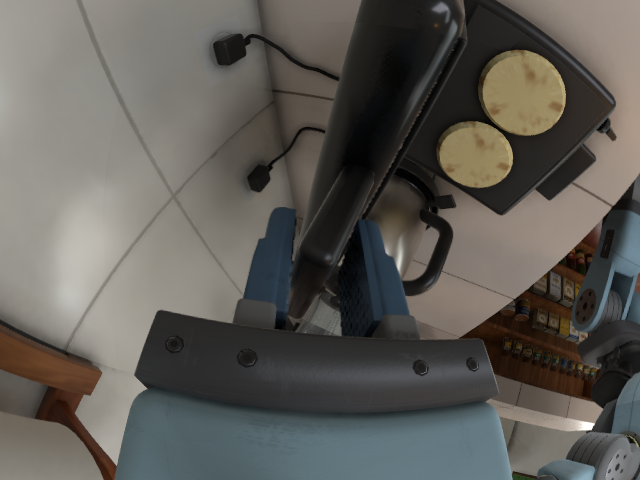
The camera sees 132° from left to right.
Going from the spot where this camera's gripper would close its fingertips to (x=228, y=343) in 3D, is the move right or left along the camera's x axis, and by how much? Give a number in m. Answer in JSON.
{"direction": "left", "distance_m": 0.021}

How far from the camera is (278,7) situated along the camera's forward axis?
0.287m

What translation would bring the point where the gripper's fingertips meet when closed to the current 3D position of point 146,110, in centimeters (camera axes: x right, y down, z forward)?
(-18.3, -14.0, 10.1)

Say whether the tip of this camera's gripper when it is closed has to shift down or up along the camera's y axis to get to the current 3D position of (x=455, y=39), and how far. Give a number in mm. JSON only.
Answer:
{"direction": "up", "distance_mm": 61}

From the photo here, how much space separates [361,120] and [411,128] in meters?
0.022

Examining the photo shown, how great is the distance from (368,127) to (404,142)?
24mm

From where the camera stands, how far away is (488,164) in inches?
11.30

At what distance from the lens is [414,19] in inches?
2.13

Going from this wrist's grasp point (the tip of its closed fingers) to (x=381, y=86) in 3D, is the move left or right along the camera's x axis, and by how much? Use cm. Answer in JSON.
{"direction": "right", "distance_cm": 1.9}

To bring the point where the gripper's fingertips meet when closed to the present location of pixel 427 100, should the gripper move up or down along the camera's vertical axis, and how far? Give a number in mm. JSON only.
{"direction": "up", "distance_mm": 53}

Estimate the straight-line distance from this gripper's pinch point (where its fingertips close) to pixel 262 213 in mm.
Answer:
436

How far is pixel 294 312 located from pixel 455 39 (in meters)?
0.149

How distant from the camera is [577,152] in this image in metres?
0.220

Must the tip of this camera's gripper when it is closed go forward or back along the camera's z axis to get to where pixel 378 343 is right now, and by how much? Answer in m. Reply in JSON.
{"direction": "back", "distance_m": 0.064}

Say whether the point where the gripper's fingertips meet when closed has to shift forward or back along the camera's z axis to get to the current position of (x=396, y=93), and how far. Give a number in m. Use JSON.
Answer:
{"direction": "back", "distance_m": 0.055}

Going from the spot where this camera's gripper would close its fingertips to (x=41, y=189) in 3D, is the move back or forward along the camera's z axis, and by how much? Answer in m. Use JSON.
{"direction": "forward", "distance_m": 0.022}

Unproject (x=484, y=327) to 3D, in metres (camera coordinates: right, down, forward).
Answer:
(0.708, 0.376, 1.010)

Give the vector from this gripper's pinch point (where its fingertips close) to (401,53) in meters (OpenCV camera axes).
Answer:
(0.023, -0.055, -0.067)

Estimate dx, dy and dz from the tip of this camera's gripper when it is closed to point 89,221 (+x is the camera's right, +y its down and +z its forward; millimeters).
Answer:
(-234, -21, 83)

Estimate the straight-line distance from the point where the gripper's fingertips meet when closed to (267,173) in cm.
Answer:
36.5
